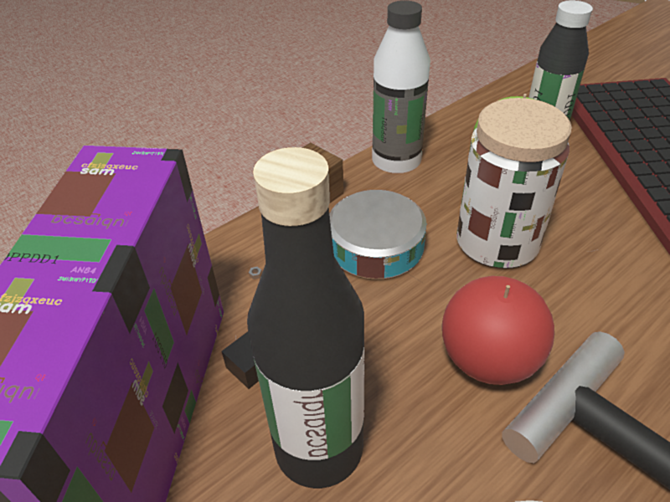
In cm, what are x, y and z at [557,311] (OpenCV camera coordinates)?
(17.8, 4.9, 47.6)

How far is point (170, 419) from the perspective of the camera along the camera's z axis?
0.38m

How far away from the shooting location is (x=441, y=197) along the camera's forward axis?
1.905 feet

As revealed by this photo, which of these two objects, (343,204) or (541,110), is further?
(343,204)

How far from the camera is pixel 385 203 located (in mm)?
522

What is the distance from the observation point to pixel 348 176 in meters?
0.61

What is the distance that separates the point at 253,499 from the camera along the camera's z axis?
1.235ft

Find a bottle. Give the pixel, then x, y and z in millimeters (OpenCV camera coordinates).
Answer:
[306,325], at (-13, 34, 273)

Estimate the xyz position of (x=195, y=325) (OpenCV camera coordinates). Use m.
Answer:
(-0.097, 0.052, 0.415)

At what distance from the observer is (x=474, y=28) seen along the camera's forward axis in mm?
2322

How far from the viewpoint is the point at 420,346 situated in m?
0.46

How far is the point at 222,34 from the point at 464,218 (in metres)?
2.10

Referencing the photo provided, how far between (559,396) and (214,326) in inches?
9.97

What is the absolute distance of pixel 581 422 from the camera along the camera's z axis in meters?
0.39

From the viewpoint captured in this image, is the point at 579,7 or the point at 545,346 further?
the point at 579,7

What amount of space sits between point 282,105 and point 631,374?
167.6cm

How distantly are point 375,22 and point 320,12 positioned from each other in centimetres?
24.7

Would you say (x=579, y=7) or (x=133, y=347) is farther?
(x=579, y=7)

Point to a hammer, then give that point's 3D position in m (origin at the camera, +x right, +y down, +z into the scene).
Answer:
[587, 412], at (0.165, 0.106, 0.388)
